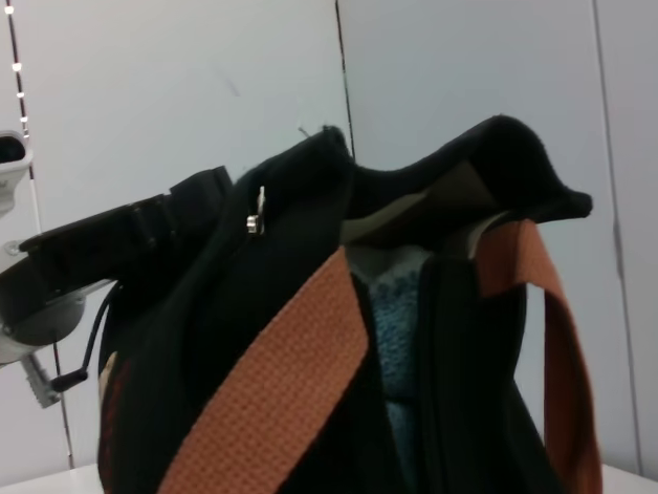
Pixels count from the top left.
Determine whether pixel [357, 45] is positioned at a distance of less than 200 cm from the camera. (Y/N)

Y.

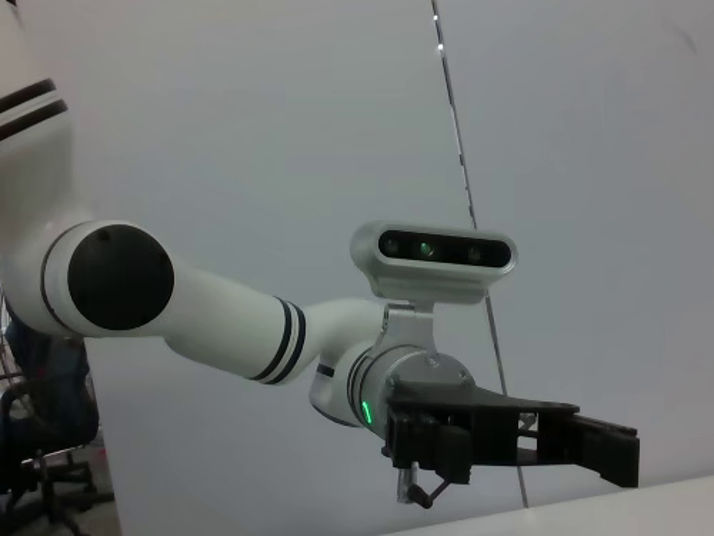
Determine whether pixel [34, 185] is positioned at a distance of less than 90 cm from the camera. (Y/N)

Y.

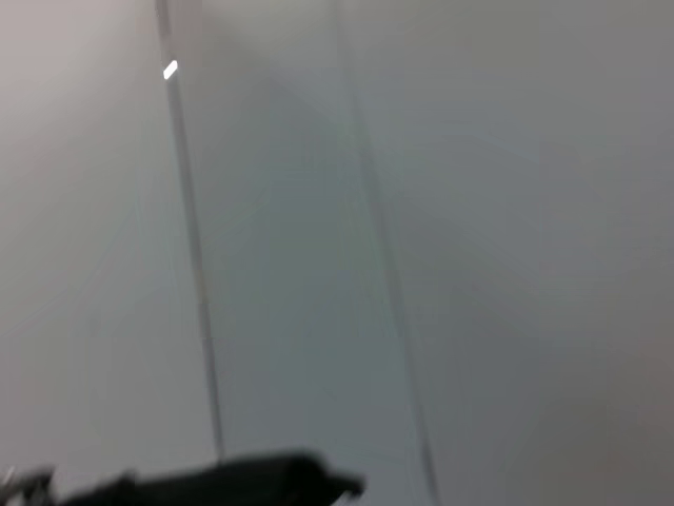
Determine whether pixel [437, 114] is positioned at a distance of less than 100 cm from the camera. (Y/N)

Y.

